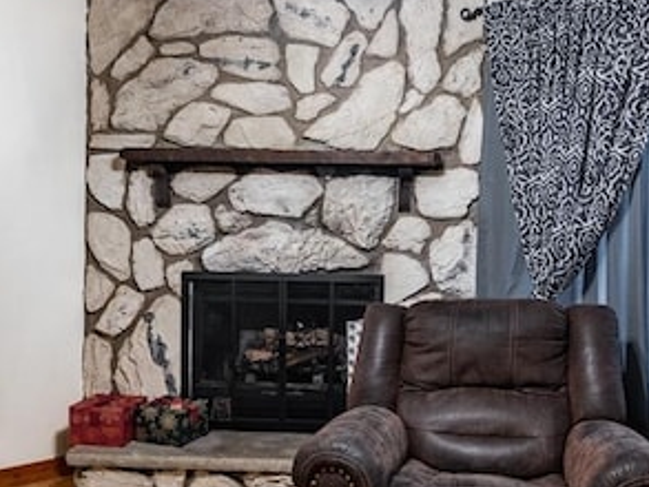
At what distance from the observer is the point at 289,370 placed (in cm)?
411

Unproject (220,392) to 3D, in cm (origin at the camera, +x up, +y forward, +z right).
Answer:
(-72, 415, -50)

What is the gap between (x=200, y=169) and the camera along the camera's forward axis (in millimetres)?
4110

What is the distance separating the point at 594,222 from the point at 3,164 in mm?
2636

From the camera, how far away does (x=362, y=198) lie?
13.2 feet

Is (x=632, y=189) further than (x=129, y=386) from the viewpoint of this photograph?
No

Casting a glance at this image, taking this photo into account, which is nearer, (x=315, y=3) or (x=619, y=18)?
(x=619, y=18)

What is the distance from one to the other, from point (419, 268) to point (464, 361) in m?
0.97

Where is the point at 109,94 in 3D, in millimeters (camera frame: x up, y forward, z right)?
(726, 4155, -1040)

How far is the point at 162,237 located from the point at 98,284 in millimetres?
402

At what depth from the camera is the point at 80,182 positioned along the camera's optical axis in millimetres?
4183

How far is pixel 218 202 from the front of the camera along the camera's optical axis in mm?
4113

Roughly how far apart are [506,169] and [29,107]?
87.6 inches

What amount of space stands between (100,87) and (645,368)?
279 centimetres

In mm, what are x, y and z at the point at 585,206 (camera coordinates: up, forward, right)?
(151, 3477, 1079)

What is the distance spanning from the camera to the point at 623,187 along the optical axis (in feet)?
11.0

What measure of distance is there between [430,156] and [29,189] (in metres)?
1.88

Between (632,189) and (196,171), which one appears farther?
(196,171)

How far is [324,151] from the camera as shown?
154 inches

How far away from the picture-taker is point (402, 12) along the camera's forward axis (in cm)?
399

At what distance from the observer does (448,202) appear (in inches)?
158
